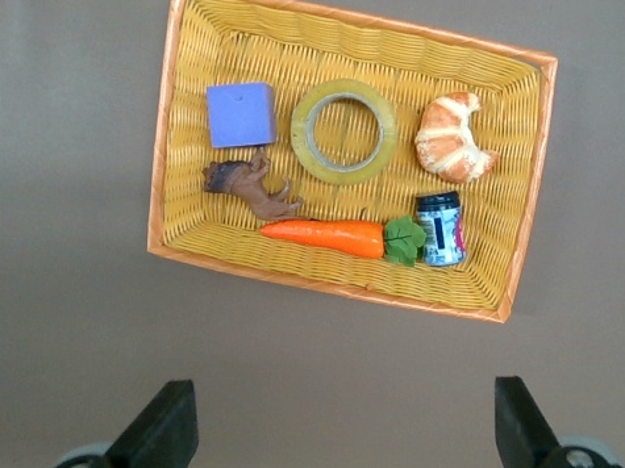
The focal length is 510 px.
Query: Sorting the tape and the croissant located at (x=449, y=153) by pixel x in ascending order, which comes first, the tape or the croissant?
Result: the tape
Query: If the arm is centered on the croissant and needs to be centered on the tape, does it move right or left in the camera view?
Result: left
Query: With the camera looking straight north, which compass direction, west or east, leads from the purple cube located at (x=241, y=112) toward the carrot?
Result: east
